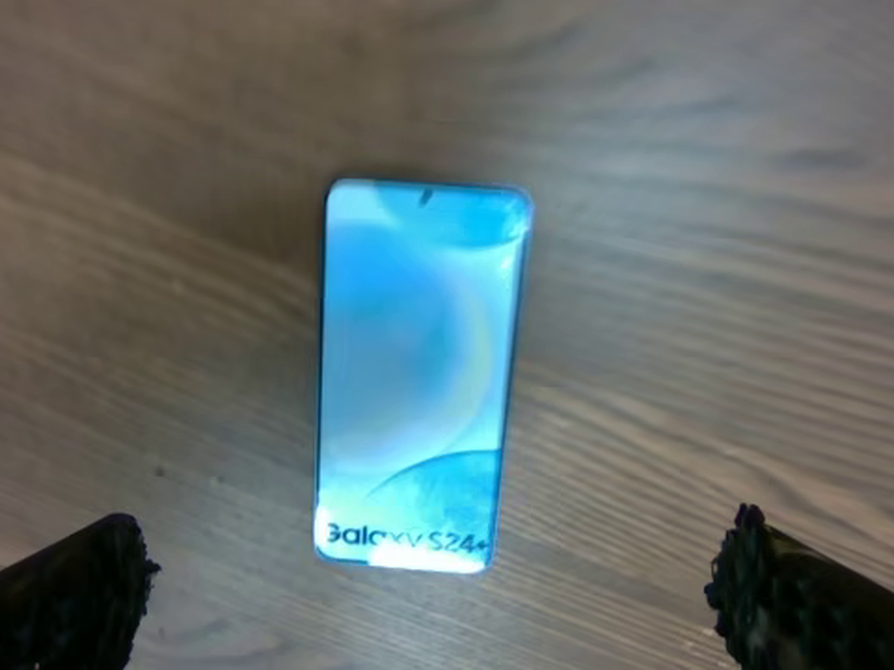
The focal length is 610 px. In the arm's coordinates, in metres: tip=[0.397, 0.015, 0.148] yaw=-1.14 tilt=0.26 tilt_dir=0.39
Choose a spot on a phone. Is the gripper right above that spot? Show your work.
Phone: pixel (427, 241)
Going straight down, the gripper lands at: (436, 354)
Gap right in the picture ≈ -0.004 m
Gap up in the picture ≈ 0.042 m
Picture right, in the arm's axes = (cos(yaw), sin(yaw)) = (cos(-1.14), sin(-1.14)) = (0.418, -0.909)
Picture up, in the arm's axes = (-sin(yaw), cos(yaw)) = (0.909, 0.418)
Move = gap right × picture right + gap up × picture up = -0.004 × (0.418, -0.909) + 0.042 × (0.909, 0.418) = (0.037, 0.021) m
New position = tip + move = (0.397, 0.015) + (0.037, 0.021) = (0.434, 0.036) m
Length of the move = √(0.037² + 0.021²) = 0.043 m
Lined up (within 0.02 m)? 0.043 ≥ 0.02, so no
